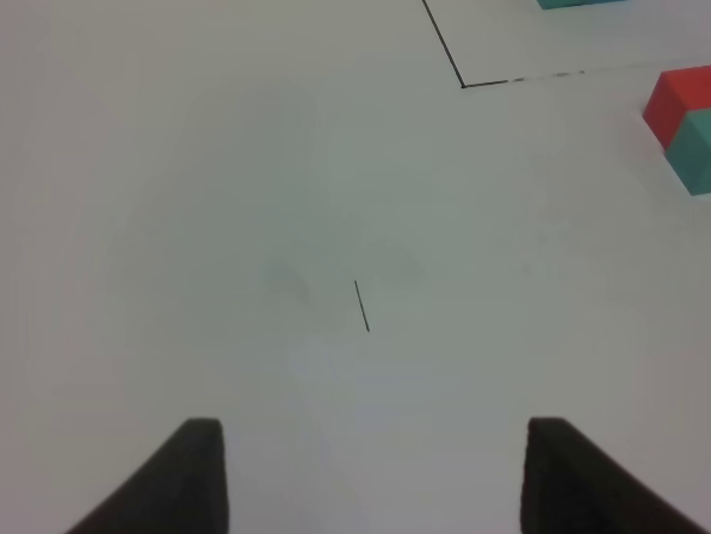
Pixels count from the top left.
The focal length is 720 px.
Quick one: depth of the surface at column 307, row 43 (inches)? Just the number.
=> 22.0
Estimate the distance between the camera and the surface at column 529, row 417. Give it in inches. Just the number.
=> 14.9
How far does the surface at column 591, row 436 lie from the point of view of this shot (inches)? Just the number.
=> 14.7
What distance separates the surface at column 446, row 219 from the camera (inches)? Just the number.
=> 18.0
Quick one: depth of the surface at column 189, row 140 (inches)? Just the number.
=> 19.6
